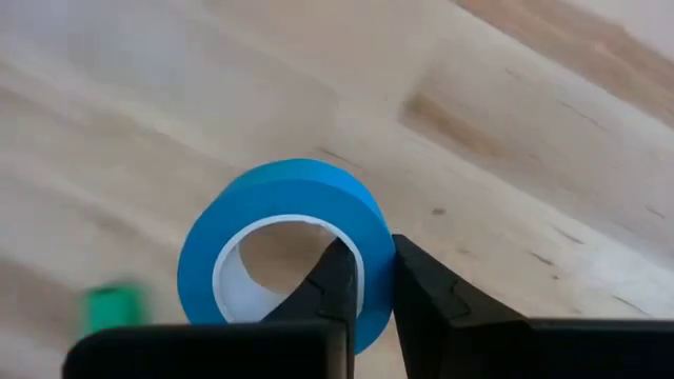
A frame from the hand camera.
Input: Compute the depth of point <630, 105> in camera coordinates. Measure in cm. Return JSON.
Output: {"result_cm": 12.3}
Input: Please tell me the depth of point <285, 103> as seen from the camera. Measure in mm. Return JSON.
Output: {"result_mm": 132}
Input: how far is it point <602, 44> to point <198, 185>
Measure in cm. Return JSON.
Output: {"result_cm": 16.2}
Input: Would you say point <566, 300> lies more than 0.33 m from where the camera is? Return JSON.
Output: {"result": false}
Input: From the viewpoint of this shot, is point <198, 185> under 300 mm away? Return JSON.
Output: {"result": true}
